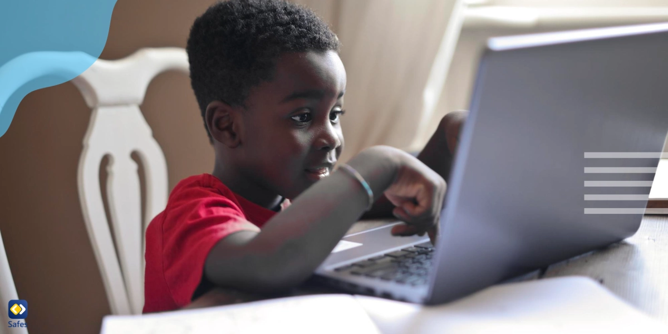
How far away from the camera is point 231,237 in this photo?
43 centimetres

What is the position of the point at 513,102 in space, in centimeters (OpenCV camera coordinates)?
(10, -4, 30)

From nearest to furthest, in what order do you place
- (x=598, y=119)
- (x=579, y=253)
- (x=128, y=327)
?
(x=128, y=327), (x=598, y=119), (x=579, y=253)

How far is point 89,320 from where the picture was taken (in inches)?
43.0

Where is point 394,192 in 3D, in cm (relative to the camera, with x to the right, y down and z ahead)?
(6, 2, 48)

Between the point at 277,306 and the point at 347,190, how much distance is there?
12 cm

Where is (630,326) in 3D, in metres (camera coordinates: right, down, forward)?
(0.18, 0.10, 0.30)

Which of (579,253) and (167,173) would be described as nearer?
(579,253)

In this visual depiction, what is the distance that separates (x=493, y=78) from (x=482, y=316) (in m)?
0.15

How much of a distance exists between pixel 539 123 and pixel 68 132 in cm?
93

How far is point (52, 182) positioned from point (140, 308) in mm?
308

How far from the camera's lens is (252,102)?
63 centimetres

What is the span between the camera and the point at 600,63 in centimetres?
33

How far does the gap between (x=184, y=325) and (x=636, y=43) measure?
0.35 m

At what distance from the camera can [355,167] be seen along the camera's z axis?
43 centimetres

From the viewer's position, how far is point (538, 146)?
33 centimetres

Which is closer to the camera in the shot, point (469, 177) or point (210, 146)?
point (469, 177)

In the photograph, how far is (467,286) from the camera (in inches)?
13.8

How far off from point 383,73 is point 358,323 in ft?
3.21

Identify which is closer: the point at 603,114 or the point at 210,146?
the point at 603,114

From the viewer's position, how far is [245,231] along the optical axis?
0.43m

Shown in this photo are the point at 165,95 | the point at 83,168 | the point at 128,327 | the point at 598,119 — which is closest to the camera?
the point at 128,327

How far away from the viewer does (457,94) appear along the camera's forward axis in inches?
61.1
